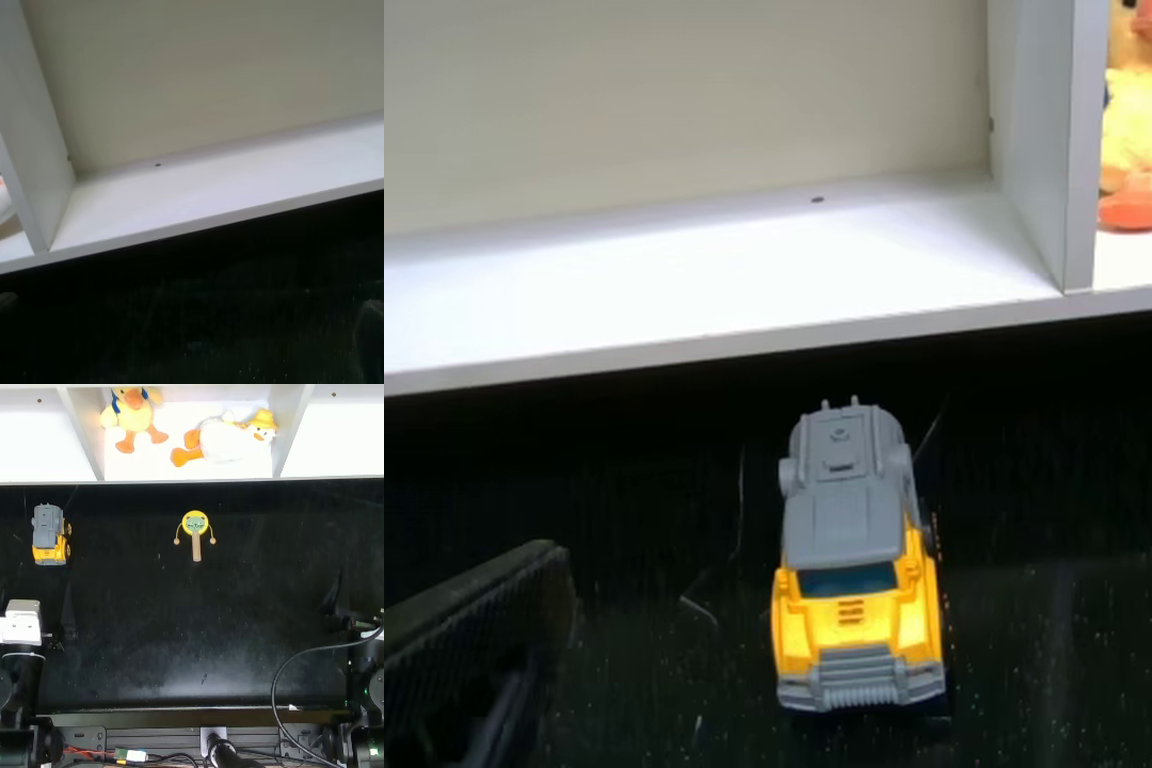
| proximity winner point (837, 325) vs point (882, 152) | Point (837, 325). |
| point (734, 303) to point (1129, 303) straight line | 17 cm. |
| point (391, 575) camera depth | 36 cm. |
